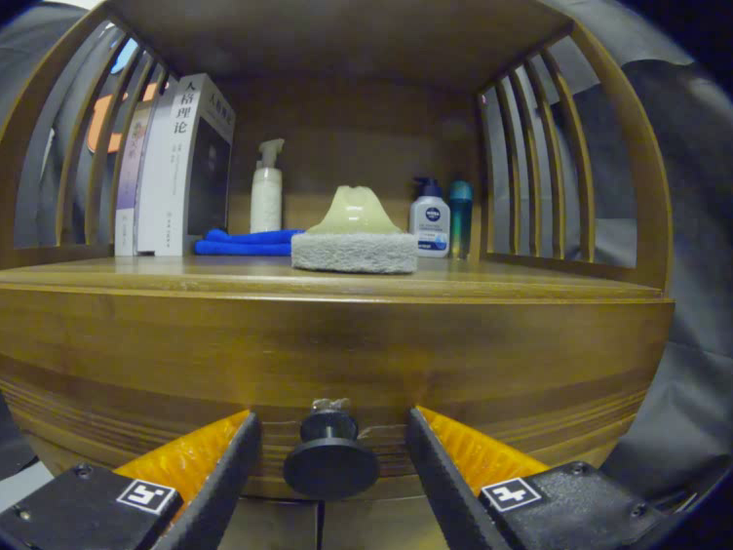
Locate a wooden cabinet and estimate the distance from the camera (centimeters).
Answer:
[326, 368], 13.2 centimeters

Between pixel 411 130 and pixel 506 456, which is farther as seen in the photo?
pixel 411 130

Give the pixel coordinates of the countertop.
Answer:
(248, 273)

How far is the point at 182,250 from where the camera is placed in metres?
0.285

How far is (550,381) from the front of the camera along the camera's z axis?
15.4cm

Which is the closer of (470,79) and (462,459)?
(462,459)

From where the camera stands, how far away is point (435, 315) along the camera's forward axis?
13.6 centimetres

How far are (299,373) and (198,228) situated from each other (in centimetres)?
28.0

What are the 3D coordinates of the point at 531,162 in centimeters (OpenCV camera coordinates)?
(21.6, -16.8, 33.8)

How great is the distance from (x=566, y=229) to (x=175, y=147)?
44.4 centimetres

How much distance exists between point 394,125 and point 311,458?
511 mm

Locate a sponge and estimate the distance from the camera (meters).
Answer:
(353, 253), 0.151 meters

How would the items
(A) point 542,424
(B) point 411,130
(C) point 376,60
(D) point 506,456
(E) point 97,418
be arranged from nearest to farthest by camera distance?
(D) point 506,456 → (E) point 97,418 → (A) point 542,424 → (C) point 376,60 → (B) point 411,130

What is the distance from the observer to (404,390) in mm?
139

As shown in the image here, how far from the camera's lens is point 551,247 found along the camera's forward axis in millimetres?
335

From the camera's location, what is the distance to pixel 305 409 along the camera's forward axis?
13.4 centimetres

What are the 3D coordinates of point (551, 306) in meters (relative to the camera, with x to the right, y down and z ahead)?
(0.099, 0.017, 0.145)

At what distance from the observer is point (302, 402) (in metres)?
0.133

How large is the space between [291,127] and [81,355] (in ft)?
1.489

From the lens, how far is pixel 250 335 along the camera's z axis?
12.6cm
